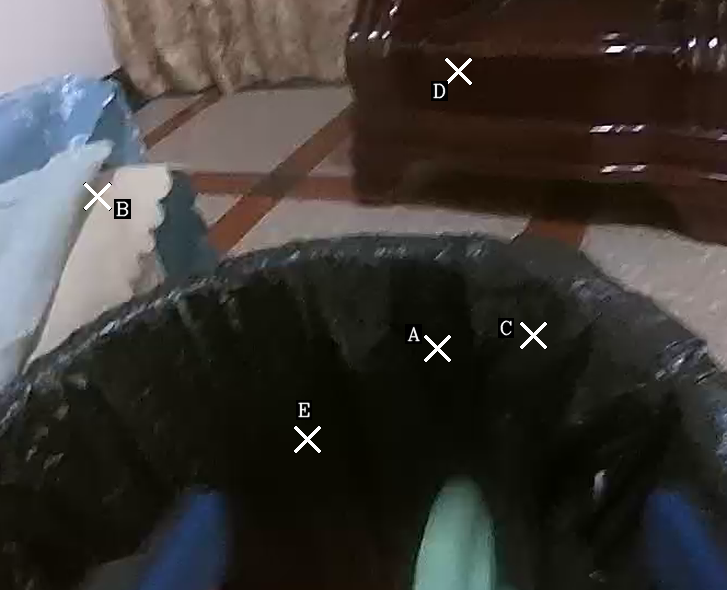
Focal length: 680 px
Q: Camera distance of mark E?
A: The depth is 0.359 m.
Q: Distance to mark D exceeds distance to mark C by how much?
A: It's 0.915 m deeper.
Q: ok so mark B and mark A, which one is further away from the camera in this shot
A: Mark B, by depth.
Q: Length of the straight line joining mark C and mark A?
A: That's roughly 0.055 m.
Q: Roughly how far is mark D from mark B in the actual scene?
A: I'd say 0.839 m.
